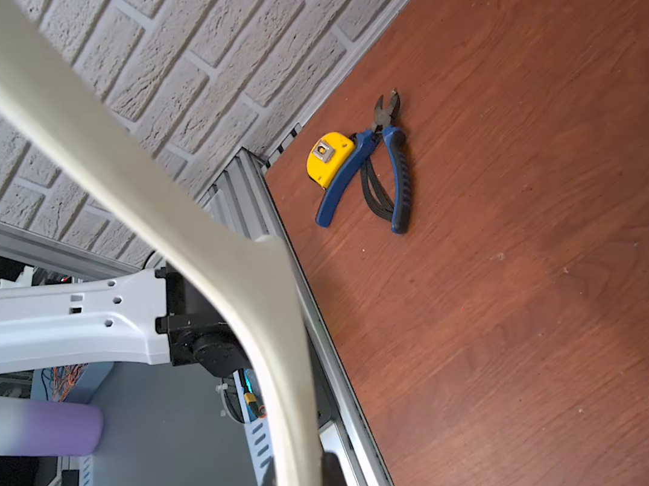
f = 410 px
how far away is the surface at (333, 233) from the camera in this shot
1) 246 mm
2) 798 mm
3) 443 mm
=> 3)
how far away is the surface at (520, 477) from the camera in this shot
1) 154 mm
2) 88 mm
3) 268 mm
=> 3)
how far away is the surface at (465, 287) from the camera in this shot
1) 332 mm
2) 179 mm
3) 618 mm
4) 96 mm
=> 1)
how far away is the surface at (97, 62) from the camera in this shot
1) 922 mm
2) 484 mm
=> 2)
